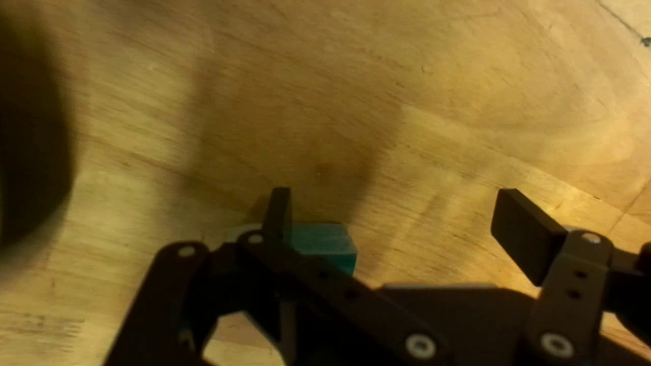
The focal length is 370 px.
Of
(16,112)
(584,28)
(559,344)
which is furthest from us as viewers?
(584,28)

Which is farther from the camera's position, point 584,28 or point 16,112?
point 584,28

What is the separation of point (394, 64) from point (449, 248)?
0.342ft

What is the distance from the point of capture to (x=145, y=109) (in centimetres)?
14.9

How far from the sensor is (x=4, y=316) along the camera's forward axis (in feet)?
0.551

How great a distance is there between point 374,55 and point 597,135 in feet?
0.436

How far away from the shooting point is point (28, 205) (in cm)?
15.3

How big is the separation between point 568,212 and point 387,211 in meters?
0.110

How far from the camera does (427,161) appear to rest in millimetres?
183

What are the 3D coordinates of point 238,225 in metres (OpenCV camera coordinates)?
(-0.042, 0.019, 0.175)

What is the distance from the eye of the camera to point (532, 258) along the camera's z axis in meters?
0.132

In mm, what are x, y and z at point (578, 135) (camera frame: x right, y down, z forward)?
(131, -26, 196)

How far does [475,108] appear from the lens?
0.584ft

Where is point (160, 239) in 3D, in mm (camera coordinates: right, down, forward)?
(-76, 25, 170)

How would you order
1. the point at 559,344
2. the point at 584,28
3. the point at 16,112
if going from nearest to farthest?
1. the point at 559,344
2. the point at 16,112
3. the point at 584,28

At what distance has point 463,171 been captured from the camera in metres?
0.189

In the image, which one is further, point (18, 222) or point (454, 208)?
point (454, 208)

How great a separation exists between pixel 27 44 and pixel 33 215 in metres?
0.068

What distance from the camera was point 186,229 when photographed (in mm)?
170

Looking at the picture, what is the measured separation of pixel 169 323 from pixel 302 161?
3.98 inches

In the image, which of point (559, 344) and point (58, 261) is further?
point (58, 261)

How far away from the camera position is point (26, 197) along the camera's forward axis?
0.152m

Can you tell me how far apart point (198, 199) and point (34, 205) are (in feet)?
0.211
